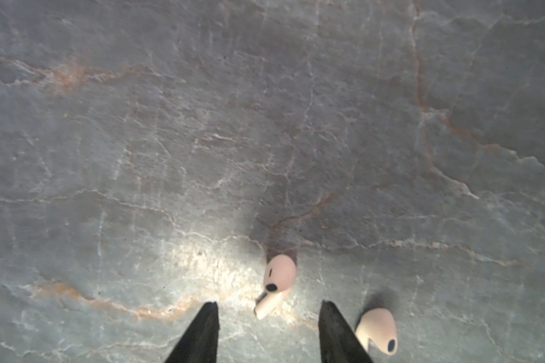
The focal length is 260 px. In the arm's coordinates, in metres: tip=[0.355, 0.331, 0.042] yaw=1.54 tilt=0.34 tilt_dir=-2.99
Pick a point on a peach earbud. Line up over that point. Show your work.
Peach earbud: pixel (280, 274)
Going straight down, the gripper lands at: (270, 287)
Gap right in the picture ≈ 0.004 m
Gap up in the picture ≈ 0.004 m
Picture right, in the arm's axes = (cos(yaw), sin(yaw)) = (cos(1.54), sin(1.54)) = (0.031, 1.000)
Picture up, in the arm's axes = (-sin(yaw), cos(yaw)) = (-1.000, 0.031)
Move = gap right × picture right + gap up × picture up = 0.004 × (0.031, 1.000) + 0.004 × (-1.000, 0.031) = (-0.004, 0.004) m
Goal = tip + move = (0.355, 0.331) + (-0.004, 0.004) = (0.351, 0.335) m
Distance to move = √((-0.004)² + 0.004²) = 0.006 m
Lined up before the move (within 0.02 m)? 0.006 < 0.02, so yes
